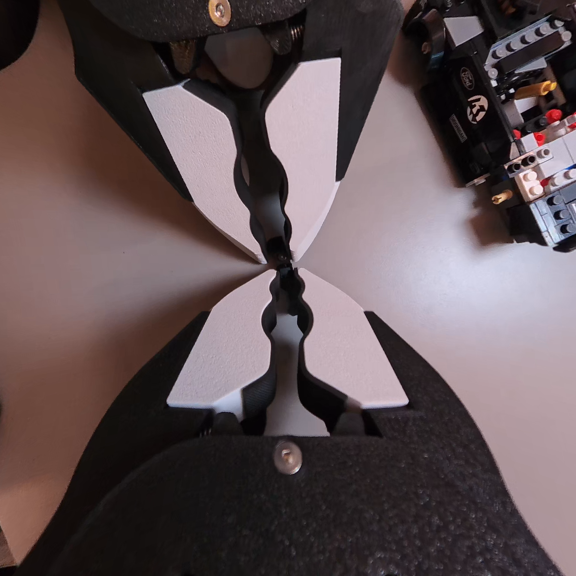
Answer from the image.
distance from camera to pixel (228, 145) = 9.3 cm
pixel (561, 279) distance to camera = 15.3 cm
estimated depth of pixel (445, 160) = 15.2 cm
